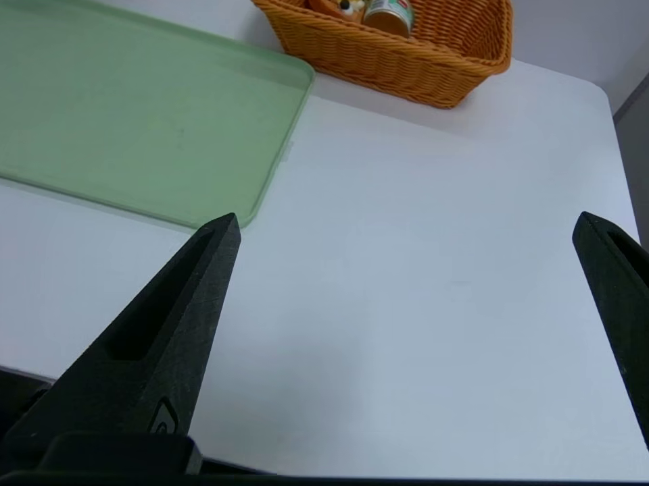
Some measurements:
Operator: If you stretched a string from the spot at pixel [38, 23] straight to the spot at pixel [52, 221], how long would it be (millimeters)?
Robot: 284 mm
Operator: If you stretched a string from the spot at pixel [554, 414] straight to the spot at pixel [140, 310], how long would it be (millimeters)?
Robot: 354 mm
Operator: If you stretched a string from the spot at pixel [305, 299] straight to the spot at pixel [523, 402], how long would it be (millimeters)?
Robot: 196 mm
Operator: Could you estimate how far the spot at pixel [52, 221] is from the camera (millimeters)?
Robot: 387 mm
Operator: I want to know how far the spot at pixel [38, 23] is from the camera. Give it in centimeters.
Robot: 52.5 cm
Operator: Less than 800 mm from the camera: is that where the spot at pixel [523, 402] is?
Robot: yes
